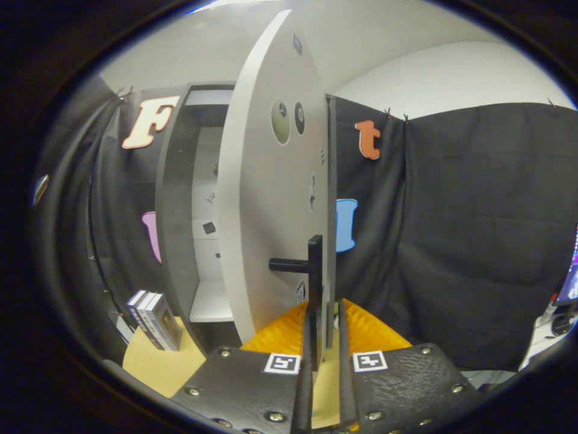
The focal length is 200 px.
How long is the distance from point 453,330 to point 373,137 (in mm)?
1550

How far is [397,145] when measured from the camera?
1.169 metres

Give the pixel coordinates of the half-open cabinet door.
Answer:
(265, 199)

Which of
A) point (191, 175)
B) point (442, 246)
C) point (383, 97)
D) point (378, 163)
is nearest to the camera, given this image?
point (191, 175)

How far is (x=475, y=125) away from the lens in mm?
641

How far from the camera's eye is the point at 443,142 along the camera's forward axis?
88.6 cm

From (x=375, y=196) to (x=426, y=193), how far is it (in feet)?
1.140

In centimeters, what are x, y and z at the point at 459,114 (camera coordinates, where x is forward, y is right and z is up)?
(73.2, 102.1, 79.2)

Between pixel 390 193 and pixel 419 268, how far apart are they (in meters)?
0.604

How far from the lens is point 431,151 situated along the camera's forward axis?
0.980 meters

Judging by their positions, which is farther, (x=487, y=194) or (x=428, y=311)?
(x=428, y=311)

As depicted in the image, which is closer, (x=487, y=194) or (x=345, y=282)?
(x=487, y=194)

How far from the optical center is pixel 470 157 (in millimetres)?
717

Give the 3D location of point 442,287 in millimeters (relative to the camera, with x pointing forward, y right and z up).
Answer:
(842, 892, -490)

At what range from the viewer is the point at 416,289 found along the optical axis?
1.014m

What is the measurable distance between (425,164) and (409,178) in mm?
175

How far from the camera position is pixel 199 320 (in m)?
0.399

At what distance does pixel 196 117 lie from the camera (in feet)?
1.615
